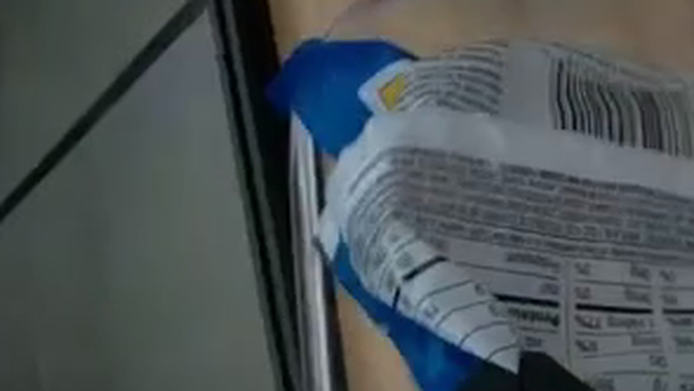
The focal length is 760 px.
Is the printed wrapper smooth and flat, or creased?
The wrapper is creased and folded over in places.
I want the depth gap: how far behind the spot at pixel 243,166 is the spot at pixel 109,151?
193.3 cm
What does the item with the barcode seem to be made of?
thin plastic film
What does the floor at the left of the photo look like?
grey tiles with a dark line
